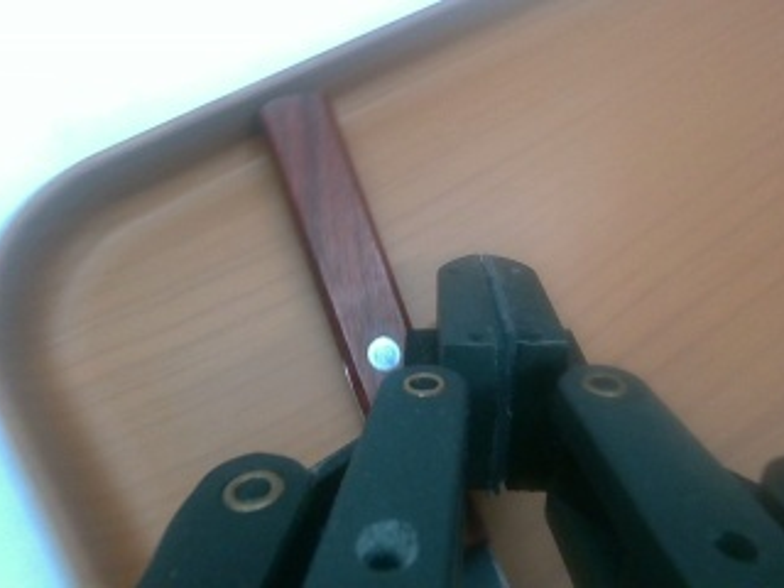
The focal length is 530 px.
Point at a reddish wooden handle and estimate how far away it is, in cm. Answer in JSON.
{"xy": [366, 312], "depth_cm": 9.8}
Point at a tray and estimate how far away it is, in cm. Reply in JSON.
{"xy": [677, 150], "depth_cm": 14.3}
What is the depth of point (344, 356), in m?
0.11
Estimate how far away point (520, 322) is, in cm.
8.4
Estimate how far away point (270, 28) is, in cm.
14.3
